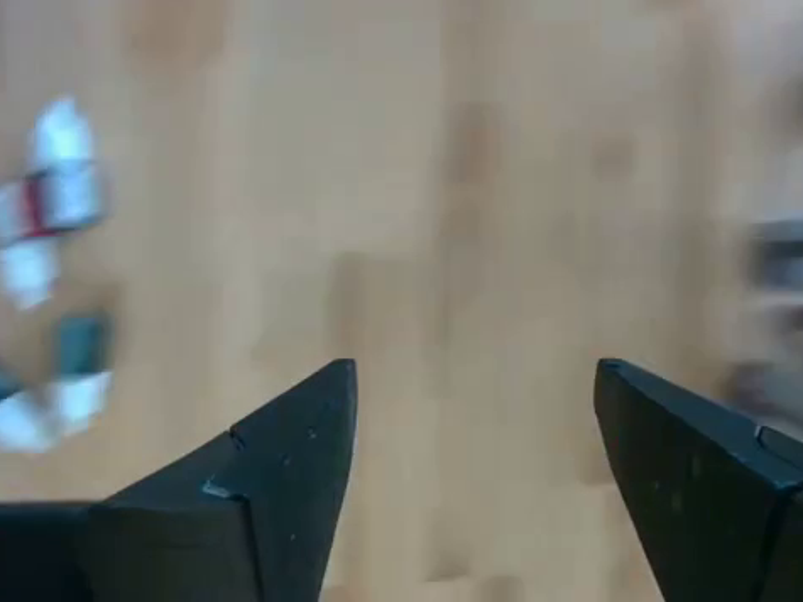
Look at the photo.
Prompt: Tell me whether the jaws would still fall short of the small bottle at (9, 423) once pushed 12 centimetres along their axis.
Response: No

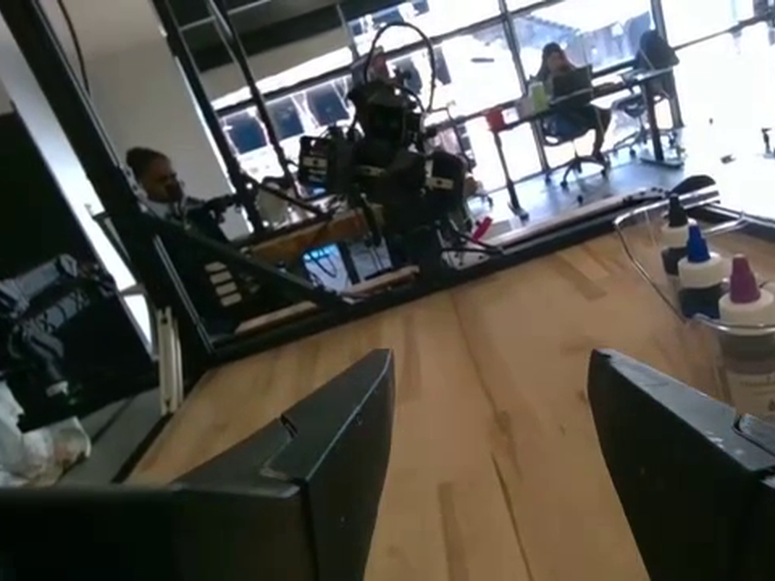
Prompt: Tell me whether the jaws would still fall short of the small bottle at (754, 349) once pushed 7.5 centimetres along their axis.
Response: Yes

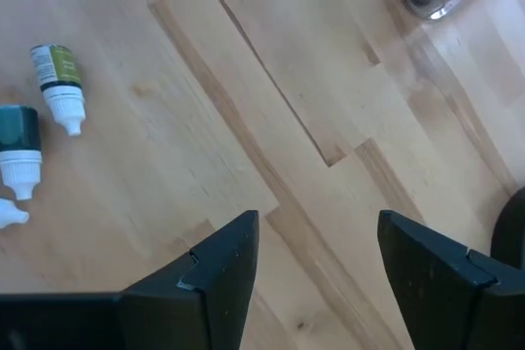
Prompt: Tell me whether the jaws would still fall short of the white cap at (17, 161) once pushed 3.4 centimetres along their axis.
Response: Yes

